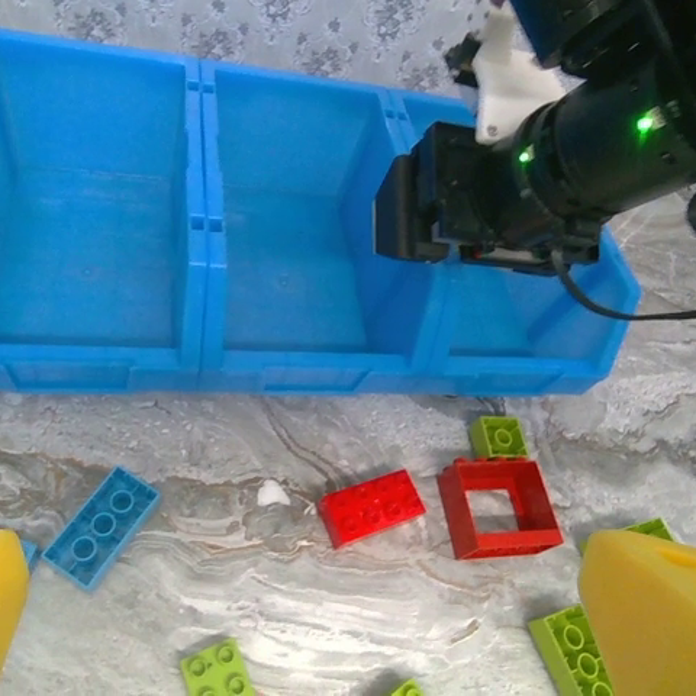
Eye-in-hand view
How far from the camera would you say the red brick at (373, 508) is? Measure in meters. 0.365 meters.
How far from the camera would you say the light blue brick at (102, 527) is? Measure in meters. 0.320 meters.
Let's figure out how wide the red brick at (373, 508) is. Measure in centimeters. Best guess: 3.2 centimeters.
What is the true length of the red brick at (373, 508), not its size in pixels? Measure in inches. Somewhere around 2.6 inches.
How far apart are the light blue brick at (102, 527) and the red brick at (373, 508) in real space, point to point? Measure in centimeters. Just about 16.6 centimeters.
